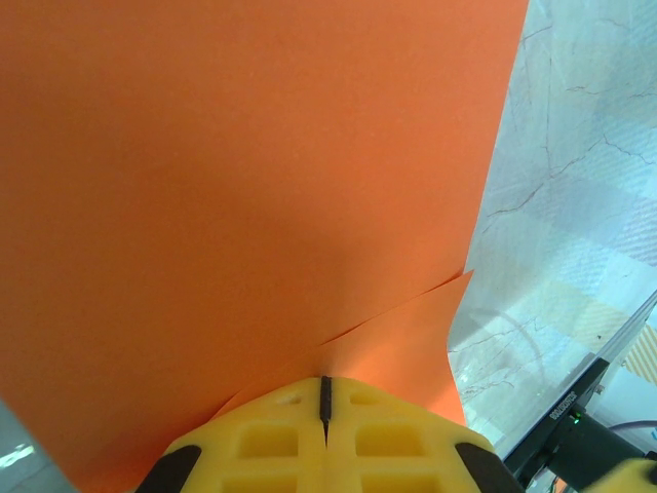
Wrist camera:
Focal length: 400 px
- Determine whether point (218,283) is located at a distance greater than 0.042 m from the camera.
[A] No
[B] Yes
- B
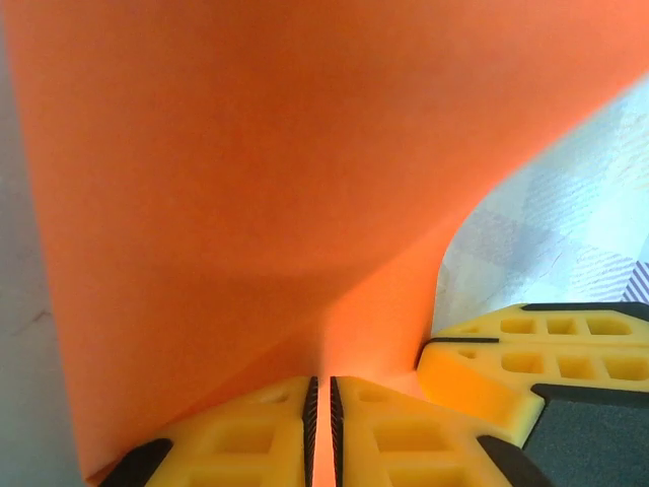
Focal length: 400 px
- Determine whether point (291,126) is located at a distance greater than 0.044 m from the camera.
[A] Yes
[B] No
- A
